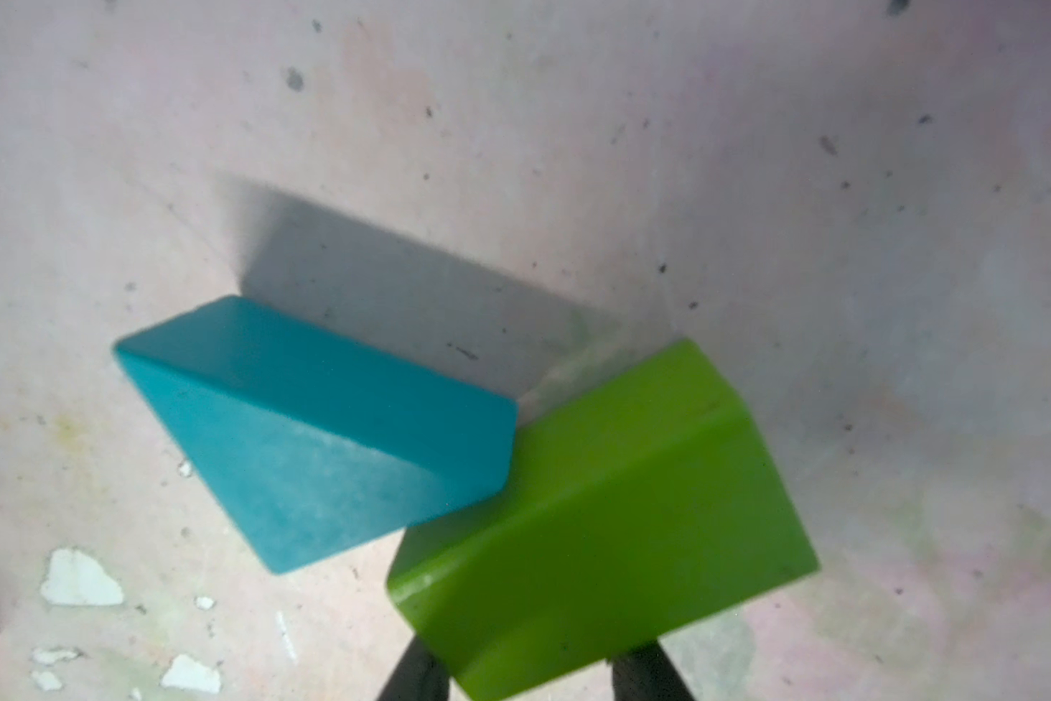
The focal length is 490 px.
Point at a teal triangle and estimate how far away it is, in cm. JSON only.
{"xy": [317, 434], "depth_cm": 6.9}
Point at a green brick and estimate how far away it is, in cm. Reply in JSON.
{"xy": [601, 524], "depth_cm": 6.9}
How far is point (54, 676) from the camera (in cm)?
13.0
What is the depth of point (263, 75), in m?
0.08
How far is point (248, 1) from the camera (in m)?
0.08
